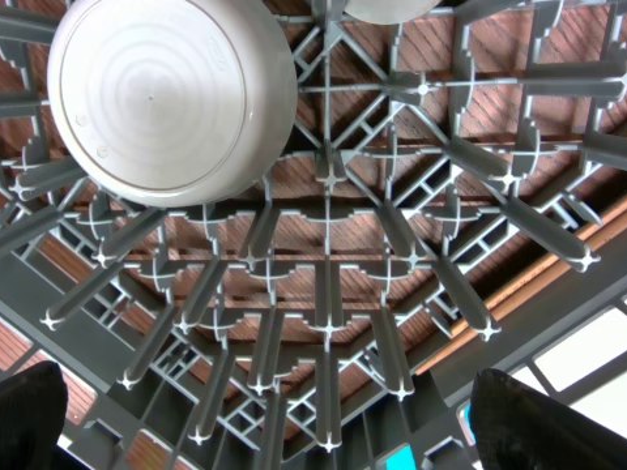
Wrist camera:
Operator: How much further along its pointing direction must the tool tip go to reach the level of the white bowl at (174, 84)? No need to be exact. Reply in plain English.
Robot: The white bowl at (174, 84) lies ahead of the gripper tips, along the gripper axis, by 11 centimetres.
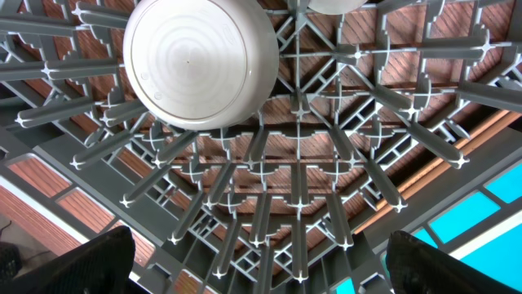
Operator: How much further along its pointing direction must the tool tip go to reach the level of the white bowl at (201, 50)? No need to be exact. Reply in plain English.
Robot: The white bowl at (201, 50) lies ahead of the gripper tips, along the gripper axis, by 11 centimetres.
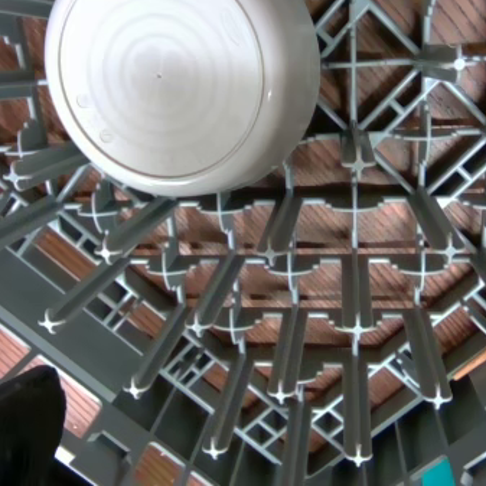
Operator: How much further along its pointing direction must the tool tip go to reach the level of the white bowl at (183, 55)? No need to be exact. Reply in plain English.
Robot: The white bowl at (183, 55) lies ahead of the gripper tips, along the gripper axis, by 11 centimetres.
